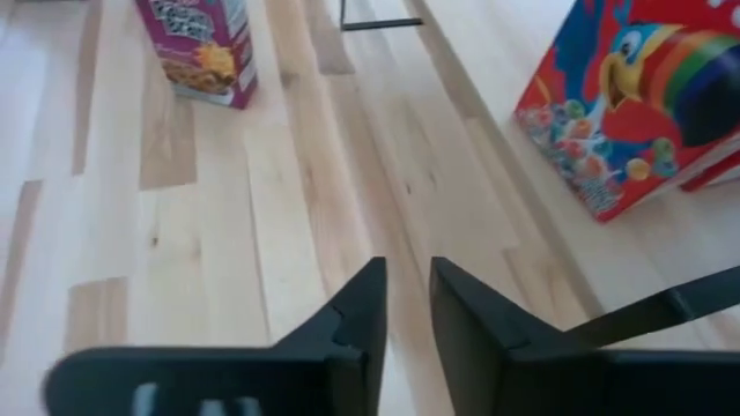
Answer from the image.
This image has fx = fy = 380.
Viewed through the wrist-mounted camera, the magenta Raisin Bran cereal box at <197, 28> is displaced vertically from the gripper's boresight by 8.7cm up.
Laterally, the magenta Raisin Bran cereal box at <197, 28> lies away from the gripper tips by 15.2cm left.
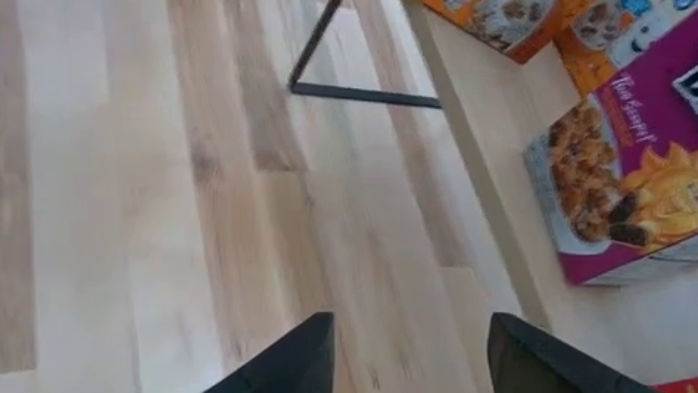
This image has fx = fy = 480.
Viewed through the wrist-mounted camera, the magenta Raisin Bran cereal box at <682, 164> is displaced vertically from the gripper's boresight by 2.6cm up.
Laterally, the magenta Raisin Bran cereal box at <682, 164> lies away from the gripper tips by 10.1cm right.
